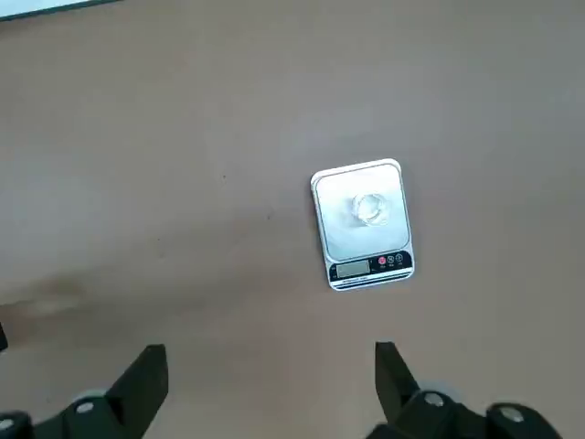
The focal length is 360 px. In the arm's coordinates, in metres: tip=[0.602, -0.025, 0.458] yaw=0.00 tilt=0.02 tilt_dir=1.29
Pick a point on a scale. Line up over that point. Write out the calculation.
Scale: pixel (363, 222)
Spot straight below the gripper: (288, 226)
Error right in the picture ≈ 0.120 m
Error up in the picture ≈ 0.010 m
Picture right, in the arm's axes = (cos(yaw), sin(yaw)) = (cos(0.00), sin(0.00)) = (1.000, 0.000)
Picture up, in the arm's axes = (-sin(yaw), cos(yaw)) = (0.000, 1.000)
Move = error right · picture right + error up · picture up = 0.120 · (1.000, 0.000) + 0.010 · (0.000, 1.000) = (0.120, 0.010) m
New position = tip + move = (0.602, -0.025) + (0.120, 0.010) = (0.722, -0.015) m
Distance to move = √(0.120² + 0.010²) = 0.120 m
Lined up before the move (within 0.02 m)? 0.120 ≥ 0.02, so no
